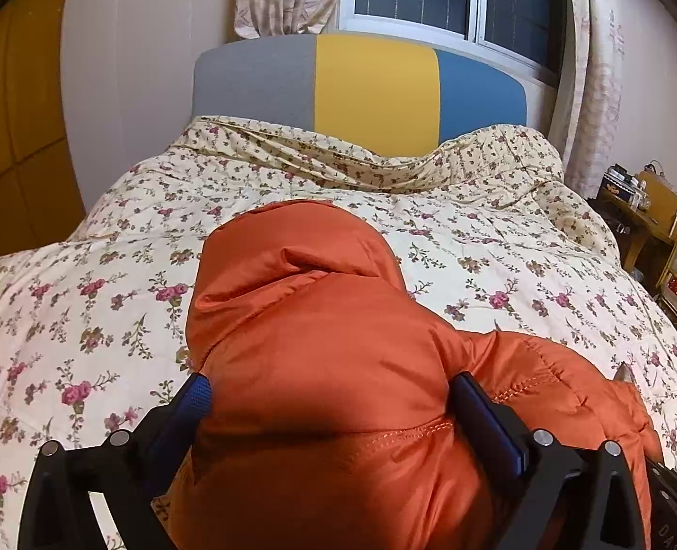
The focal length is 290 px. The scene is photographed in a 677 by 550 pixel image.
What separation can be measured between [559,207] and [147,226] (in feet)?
3.397

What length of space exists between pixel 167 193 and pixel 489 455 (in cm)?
61.3

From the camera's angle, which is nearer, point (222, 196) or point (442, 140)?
point (222, 196)

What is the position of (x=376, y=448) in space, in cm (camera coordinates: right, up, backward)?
(1.2, -5.1, -7.5)

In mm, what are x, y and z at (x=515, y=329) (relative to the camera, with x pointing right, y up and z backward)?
(154, -45, -218)

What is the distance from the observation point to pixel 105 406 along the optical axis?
13.5 centimetres

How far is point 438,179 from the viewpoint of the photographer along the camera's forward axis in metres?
0.800

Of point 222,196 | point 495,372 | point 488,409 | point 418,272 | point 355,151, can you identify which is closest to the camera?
point 488,409

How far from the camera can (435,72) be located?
71.8cm

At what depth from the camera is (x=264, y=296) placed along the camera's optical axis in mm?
105

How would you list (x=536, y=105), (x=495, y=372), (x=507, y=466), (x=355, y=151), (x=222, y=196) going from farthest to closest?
(x=536, y=105) > (x=355, y=151) > (x=222, y=196) > (x=495, y=372) > (x=507, y=466)

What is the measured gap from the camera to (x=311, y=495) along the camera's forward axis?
2.52 inches

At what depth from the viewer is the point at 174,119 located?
985mm

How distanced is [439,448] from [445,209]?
530mm

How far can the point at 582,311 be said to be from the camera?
0.240 metres

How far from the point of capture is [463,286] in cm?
25.5

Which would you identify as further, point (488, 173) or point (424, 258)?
point (488, 173)

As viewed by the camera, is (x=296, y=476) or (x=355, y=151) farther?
(x=355, y=151)

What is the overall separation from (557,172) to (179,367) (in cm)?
110.9

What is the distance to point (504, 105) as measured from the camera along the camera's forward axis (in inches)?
30.50

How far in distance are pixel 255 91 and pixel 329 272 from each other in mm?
833

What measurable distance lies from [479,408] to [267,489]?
71 mm

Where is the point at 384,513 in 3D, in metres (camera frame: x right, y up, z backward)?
(0.013, -0.064, -0.059)
